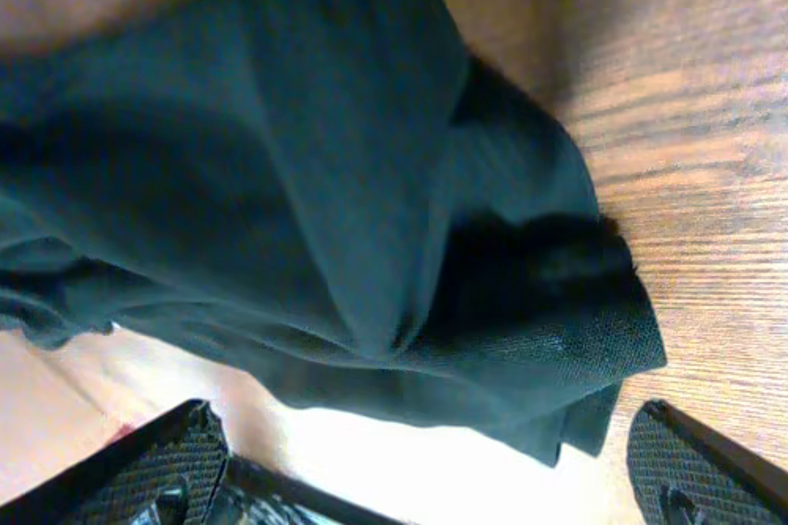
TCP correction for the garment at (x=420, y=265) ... left by 1 millimetre, up by 9 millimetres
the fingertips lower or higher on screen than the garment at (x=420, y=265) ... lower
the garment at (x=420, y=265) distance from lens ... 135 millimetres
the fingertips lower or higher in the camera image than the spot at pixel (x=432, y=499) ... higher
